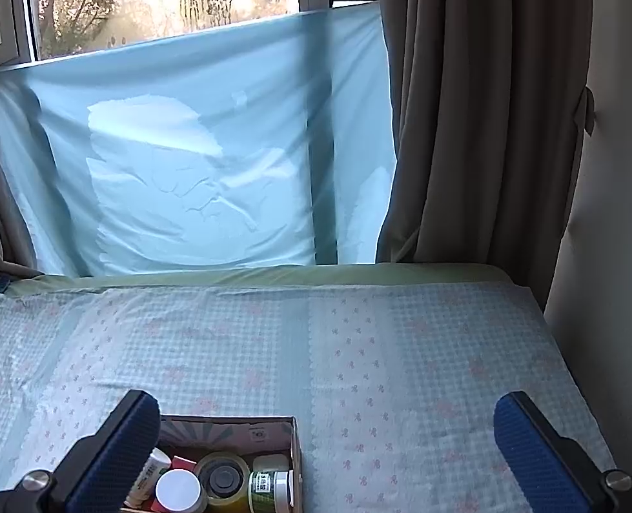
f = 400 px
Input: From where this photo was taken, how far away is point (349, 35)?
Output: Roughly 90.7 cm.
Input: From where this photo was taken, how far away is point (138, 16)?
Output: Roughly 88.7 cm.
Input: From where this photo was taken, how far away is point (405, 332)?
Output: Roughly 80.4 cm.
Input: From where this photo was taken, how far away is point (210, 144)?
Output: Roughly 109.2 cm.
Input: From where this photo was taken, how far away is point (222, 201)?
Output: Roughly 121.1 cm.
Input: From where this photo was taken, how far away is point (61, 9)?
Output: Roughly 84.4 cm.
